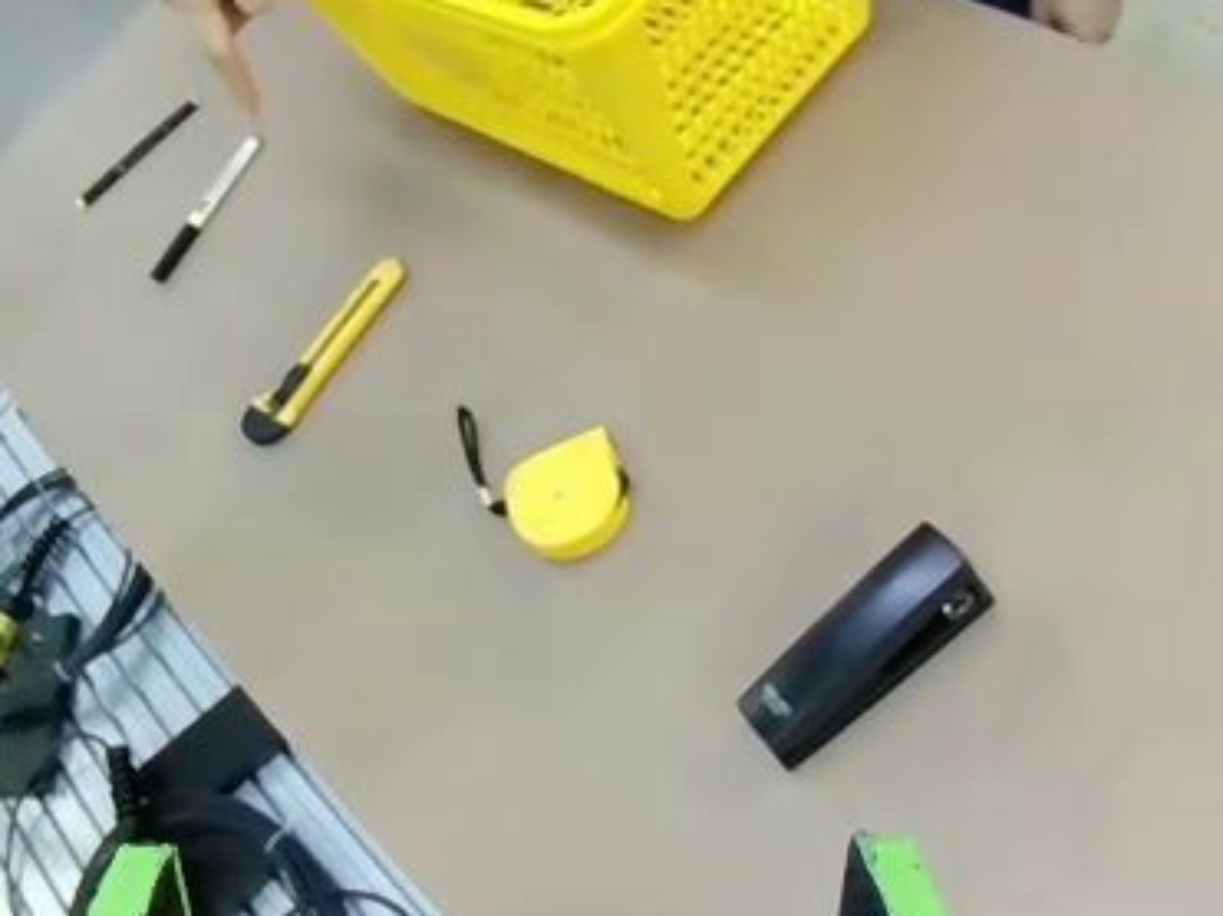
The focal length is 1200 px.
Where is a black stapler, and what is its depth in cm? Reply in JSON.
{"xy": [918, 594], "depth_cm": 46.5}
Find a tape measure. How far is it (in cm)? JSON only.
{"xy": [568, 495], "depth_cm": 59.1}
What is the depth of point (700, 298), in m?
0.642
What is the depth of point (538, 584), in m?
0.602
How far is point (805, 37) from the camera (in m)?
0.629
